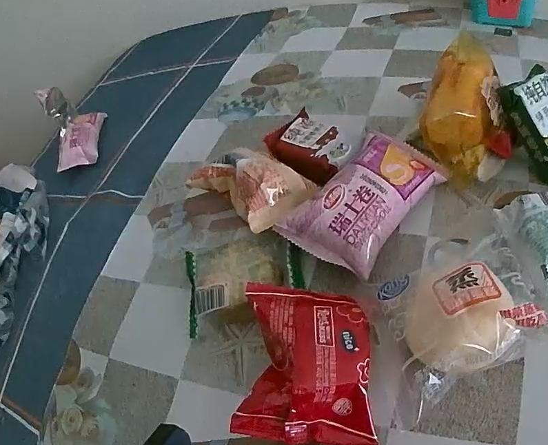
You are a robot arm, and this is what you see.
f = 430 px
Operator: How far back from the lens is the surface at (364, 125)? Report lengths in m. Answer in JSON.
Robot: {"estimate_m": 0.345}
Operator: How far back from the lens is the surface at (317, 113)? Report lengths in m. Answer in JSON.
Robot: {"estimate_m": 0.374}
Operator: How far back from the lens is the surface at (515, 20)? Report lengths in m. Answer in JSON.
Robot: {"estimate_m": 0.397}
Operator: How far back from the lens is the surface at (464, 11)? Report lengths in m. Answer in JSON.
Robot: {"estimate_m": 0.451}
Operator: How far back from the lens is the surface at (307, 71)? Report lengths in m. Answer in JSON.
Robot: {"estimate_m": 0.428}
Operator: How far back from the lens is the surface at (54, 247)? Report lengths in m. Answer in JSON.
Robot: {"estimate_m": 0.384}
